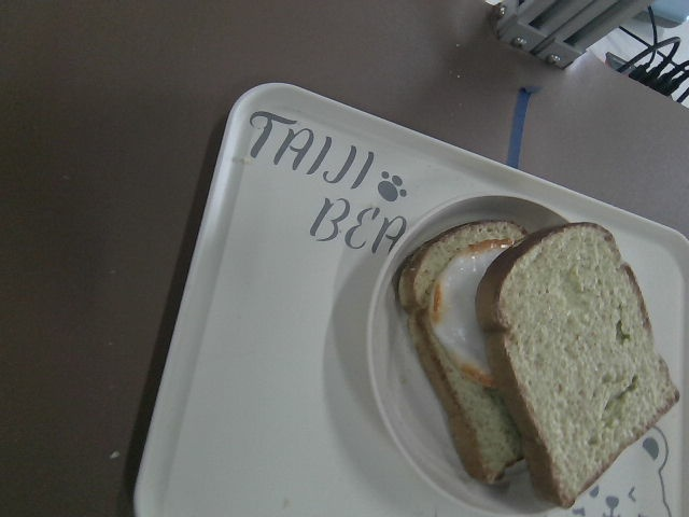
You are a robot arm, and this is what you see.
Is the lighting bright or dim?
The lighting is fairly dim, with muted colours.
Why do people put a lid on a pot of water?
A lid traps heat, so the water boils faster.
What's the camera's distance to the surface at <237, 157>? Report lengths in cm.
~28.3 cm.
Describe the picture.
Two slices of bread with a white, fried-egg-like piece between them sit in a round white dish on a pale tray with printed lettering, on a brown table.
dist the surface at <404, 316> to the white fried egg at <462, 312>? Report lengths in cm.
~3.3 cm.
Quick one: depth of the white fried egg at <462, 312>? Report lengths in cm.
~28.1 cm.
